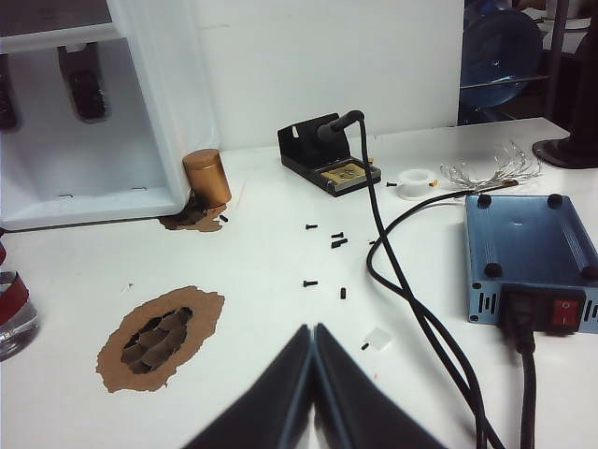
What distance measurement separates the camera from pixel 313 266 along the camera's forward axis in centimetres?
42.9

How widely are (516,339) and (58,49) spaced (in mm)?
524

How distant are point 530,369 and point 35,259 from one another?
51.2 centimetres

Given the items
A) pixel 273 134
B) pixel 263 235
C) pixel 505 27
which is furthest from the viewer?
pixel 505 27

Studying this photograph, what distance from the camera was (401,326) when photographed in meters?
0.345

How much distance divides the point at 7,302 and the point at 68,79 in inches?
10.30

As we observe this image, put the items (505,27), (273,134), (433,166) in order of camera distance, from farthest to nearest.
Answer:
(505,27) → (273,134) → (433,166)

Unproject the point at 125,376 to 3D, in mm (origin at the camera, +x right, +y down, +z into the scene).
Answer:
(-136, 117, 326)

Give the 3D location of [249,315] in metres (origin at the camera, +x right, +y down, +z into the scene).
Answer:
(-0.049, 0.081, 0.373)

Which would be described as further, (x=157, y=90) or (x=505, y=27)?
(x=505, y=27)

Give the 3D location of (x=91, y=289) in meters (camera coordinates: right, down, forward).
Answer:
(-0.216, 0.067, 0.433)

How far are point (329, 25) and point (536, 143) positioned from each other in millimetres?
366

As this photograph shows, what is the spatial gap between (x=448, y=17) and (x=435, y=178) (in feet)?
1.009

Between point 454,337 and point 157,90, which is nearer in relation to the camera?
point 454,337

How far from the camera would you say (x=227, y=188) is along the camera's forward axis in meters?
0.576

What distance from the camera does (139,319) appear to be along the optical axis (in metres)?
0.382

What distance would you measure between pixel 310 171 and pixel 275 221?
11.8 centimetres

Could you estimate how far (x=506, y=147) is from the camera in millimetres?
648

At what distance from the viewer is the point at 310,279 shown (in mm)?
411

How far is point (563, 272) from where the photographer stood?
1.048 ft

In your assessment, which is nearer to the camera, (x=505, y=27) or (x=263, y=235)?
(x=263, y=235)

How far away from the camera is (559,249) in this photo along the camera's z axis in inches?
13.63

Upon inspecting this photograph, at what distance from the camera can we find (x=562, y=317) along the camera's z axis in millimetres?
309
